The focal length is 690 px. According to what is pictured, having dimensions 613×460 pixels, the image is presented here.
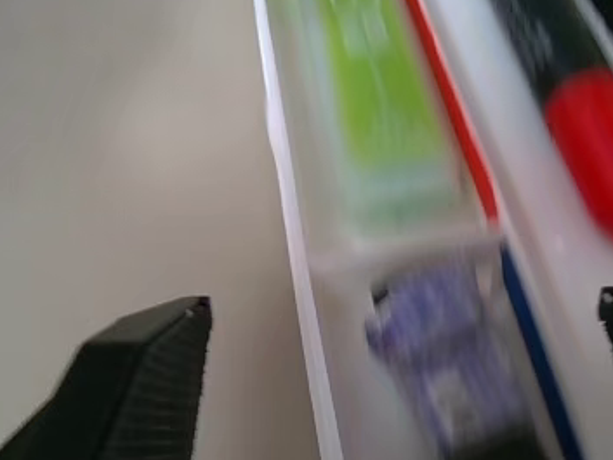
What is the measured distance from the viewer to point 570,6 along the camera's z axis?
150 millimetres

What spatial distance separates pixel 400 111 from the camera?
0.146 metres

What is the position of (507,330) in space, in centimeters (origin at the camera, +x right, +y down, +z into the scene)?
(3.7, 1.8, 12.3)

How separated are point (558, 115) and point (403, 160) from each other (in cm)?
3.3

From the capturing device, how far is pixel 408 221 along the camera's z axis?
0.133 metres

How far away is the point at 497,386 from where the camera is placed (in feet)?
0.366

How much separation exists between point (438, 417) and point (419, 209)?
4.3 centimetres

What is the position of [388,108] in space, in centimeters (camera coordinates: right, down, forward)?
(1.8, -2.6, 14.7)

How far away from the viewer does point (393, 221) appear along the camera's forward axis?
0.440 feet

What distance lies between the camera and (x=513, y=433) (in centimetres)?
10.7

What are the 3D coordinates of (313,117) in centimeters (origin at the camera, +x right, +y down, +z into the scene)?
(0.2, -2.5, 15.6)

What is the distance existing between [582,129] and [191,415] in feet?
0.305

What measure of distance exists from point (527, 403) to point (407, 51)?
0.273 feet

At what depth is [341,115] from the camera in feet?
0.493

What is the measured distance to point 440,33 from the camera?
0.184 meters

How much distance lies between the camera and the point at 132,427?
0.070 metres
